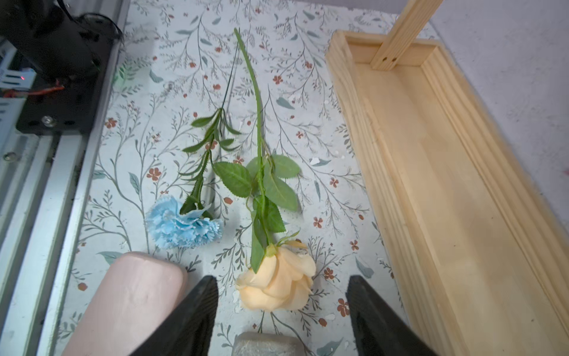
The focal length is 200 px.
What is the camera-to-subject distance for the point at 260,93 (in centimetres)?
33.2

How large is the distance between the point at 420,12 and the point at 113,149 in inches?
19.29

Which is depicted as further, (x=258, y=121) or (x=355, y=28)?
(x=355, y=28)

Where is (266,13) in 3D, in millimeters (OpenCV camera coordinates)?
(-33, -317, 420)

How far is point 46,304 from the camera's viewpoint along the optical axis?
0.616 feet

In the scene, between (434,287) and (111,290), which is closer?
(111,290)

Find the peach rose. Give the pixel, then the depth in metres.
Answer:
(277, 287), 0.177 metres

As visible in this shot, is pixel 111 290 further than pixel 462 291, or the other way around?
pixel 462 291

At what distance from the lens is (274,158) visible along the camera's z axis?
0.949 feet

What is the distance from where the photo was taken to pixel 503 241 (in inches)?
12.09

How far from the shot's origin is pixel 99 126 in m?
0.260

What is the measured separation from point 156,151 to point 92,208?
8.9 cm

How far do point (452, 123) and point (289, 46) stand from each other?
0.343 metres

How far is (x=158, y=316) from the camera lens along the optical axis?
0.565 feet

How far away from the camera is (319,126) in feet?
1.081

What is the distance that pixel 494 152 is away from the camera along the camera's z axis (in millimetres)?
324

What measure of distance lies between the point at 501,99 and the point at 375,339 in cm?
62.7

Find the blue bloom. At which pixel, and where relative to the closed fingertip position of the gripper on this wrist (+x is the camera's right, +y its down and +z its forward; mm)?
[181,226], offset (-93, -6, 87)

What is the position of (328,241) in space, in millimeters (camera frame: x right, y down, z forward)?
(60, 82, 259)
